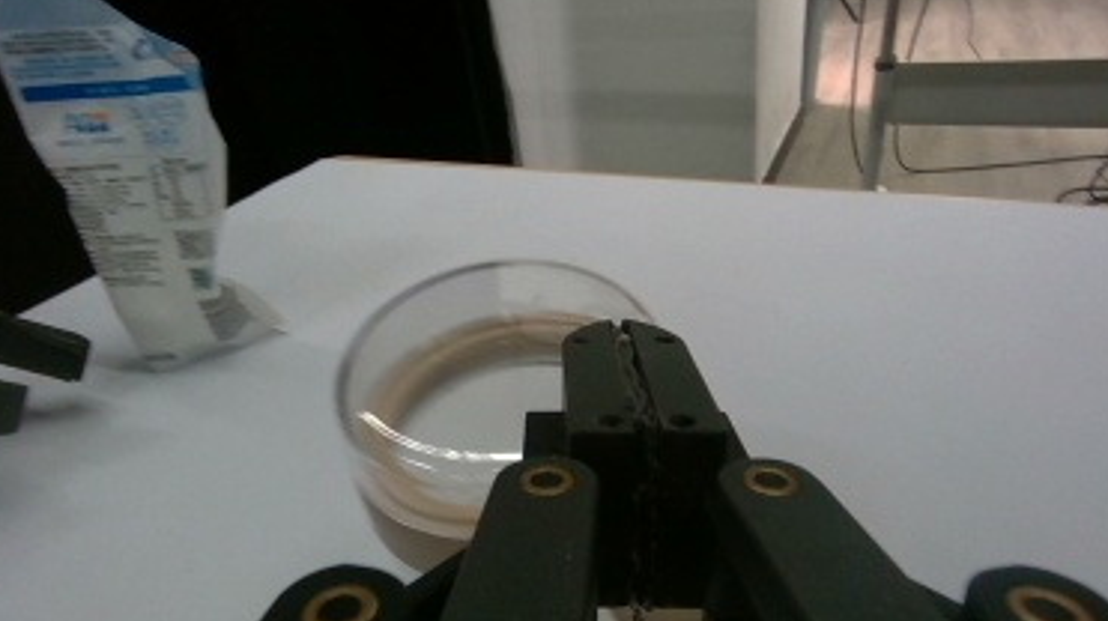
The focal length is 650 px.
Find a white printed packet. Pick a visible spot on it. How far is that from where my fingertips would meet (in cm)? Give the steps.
Where the fingertips would meet: pixel (614, 374), depth ≈ 11.2 cm
White printed packet: pixel (106, 85), depth ≈ 30.6 cm
Ahead = object depth − fingertip depth = 30.6 − 11.2 = 19.4 cm
Right of the fingertips ≈ -22.6 cm
Down from the fingertips ≈ -12.6 cm
Total distance = √(ahead² + right² + down²) = √(19.4² + (-22.6)² + (-12.6)²) = 32.3 cm
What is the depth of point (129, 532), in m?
0.269
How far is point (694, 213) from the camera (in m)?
0.441
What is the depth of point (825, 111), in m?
2.370
